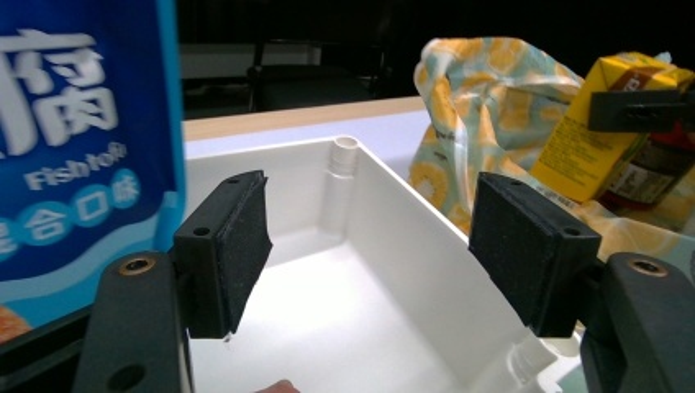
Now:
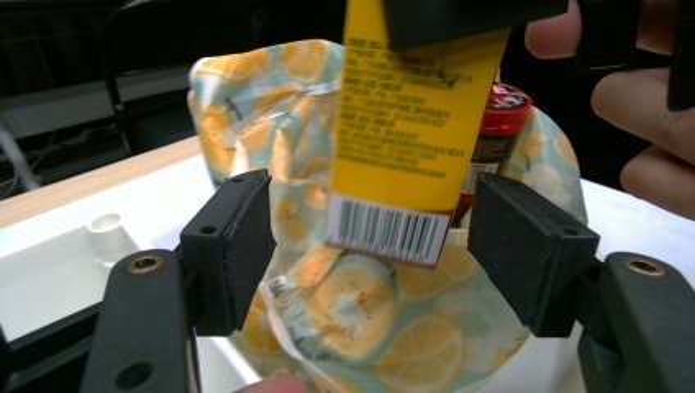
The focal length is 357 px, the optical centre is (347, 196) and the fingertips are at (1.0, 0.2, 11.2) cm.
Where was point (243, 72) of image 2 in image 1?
[465, 55]
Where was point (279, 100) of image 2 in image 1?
[478, 84]
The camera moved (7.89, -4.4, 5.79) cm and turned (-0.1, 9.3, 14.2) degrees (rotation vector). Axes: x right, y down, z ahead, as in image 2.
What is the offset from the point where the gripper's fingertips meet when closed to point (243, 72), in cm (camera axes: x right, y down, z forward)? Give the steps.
Same point in image 1: (465, 55)
Lens distortion: small
Corrected for the turn = (465, 55) rotated by (0.1, -9.3, -14.2) degrees = (368, 42)
Shift in x = 368 - 243 = 125 px
Pixels from centre = 368 - 347 = 21 px
Depth = (focal length × move right - pixels from centre × move ahead) / shift = (357 × 7.89 - 21 × 5.79) / 125 = (2816.73 - 121.59) / 125 = 2695.14 / 125 = 21.6 cm
Right of the camera = (x - centre x) × depth / focal length = (243 - 347) × 21.6 / 357 = -6.3 cm
Down from the camera = (y - centre y) × depth / focal length = (72 - 196) × 21.6 / 357 = -7.5 cm
Offset = (right, down, depth) - fingertips = (-6.3, -7.5, 21.6) - (1.0, 0.2, 11.2) = (-7.3, -7.7, 10.4) cm
If I closed now, would that point be between the fingertips? no
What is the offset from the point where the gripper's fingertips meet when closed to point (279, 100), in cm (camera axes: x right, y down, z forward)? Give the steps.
Same point in image 1: (478, 84)
Lens distortion: small
Corrected for the turn = (478, 84) rotated by (0.1, -9.3, -14.2) degrees = (386, 67)
Shift in x = 386 - 279 = 107 px
Pixels from centre = 386 - 347 = 39 px
Depth = (focal length × move right - pixels from centre × move ahead) / shift = (357 × 7.89 - 39 × 5.79) / 107 = (2816.73 - 225.81) / 107 = 2590.92 / 107 = 24.2 cm
Right of the camera = (x - centre x) × depth / focal length = (279 - 347) × 24.2 / 357 = -4.6 cm
Down from the camera = (y - centre y) × depth / focal length = (100 - 196) × 24.2 / 357 = -6.5 cm
Offset = (right, down, depth) - fingertips = (-4.6, -6.5, 24.2) - (1.0, 0.2, 11.2) = (-5.6, -6.7, 13.0) cm
If I closed now, would that point be between the fingertips? no
